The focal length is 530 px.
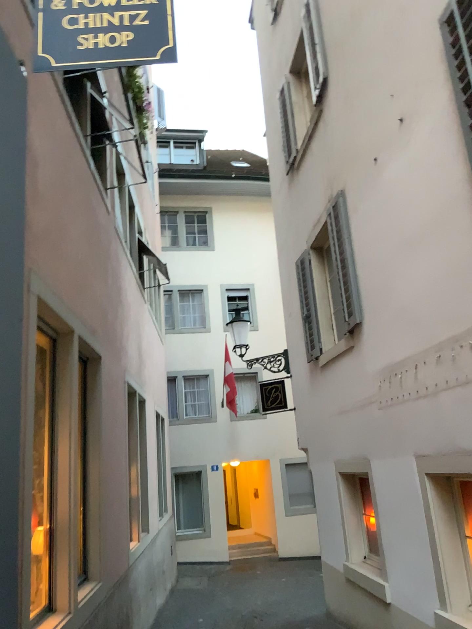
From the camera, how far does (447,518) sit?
4.16 meters

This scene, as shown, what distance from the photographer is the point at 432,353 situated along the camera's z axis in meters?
4.01

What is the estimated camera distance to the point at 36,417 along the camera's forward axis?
3.95 metres

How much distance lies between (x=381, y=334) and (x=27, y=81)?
3570mm

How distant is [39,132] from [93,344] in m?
2.00

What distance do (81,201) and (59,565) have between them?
3068mm

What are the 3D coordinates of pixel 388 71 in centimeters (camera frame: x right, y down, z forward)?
(136, -210, 466)

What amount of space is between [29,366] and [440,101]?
3.24 m

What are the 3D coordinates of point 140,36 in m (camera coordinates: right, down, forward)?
(-0.48, -1.36, 2.64)

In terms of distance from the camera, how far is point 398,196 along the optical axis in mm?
4484

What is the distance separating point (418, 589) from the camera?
4.36 metres

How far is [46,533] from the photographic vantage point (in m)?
3.82

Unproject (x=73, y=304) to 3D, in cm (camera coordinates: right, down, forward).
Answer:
(-134, -3, 436)

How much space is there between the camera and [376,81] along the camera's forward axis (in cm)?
496

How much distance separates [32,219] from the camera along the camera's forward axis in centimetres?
336

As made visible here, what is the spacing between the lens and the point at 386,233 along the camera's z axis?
4773 millimetres
